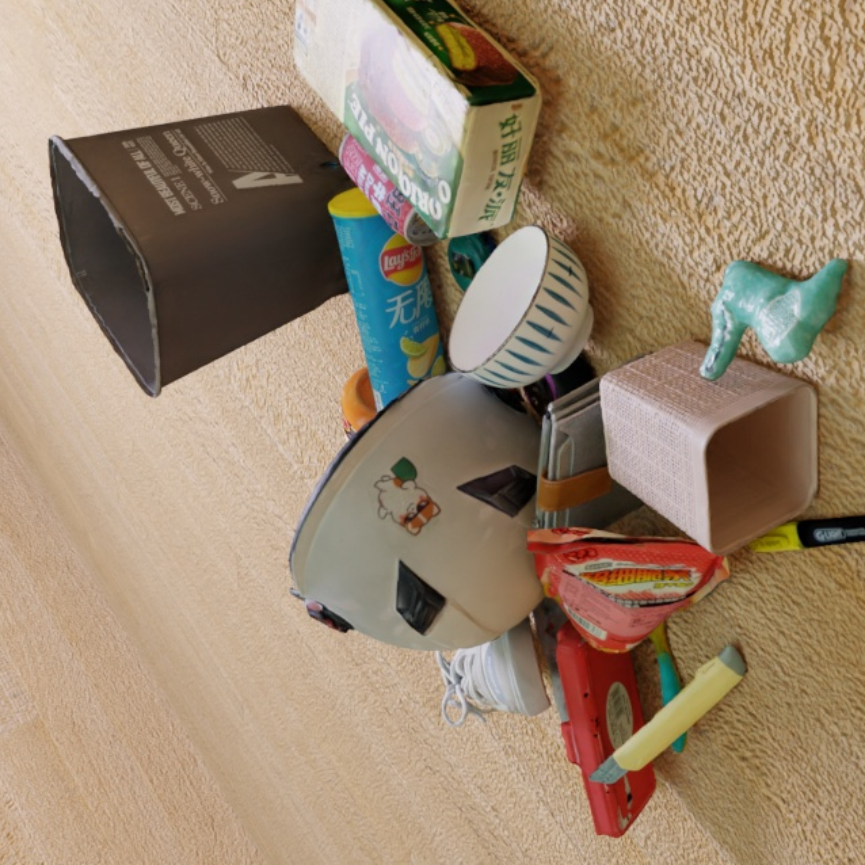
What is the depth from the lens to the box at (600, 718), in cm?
103.2
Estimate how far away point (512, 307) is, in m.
0.841
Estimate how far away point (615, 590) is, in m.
0.810
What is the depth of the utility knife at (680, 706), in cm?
94.1
